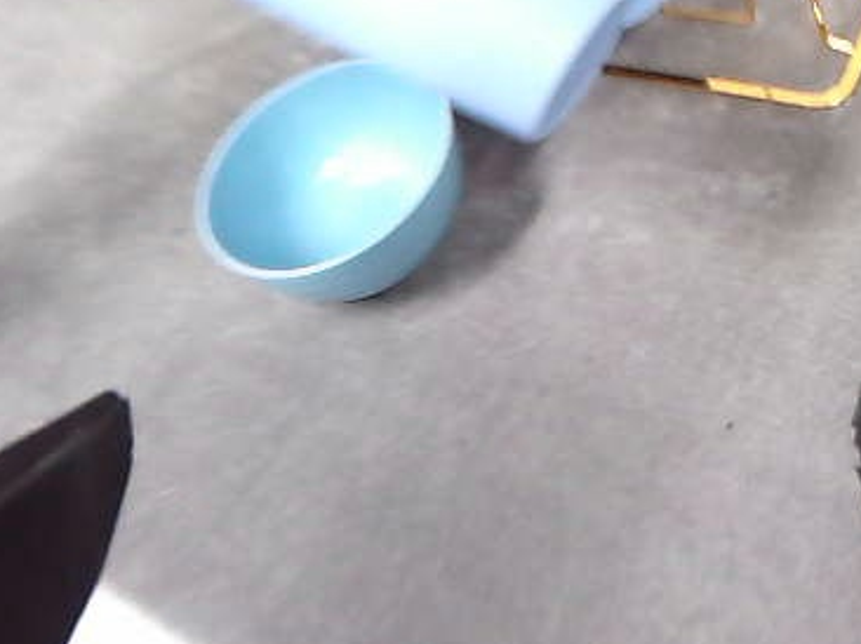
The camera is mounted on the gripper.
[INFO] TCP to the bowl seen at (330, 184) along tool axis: 36.5 cm
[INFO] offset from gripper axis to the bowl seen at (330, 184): 7.8 cm to the left; 11.8 cm down
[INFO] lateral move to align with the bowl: 7.8 cm to the left
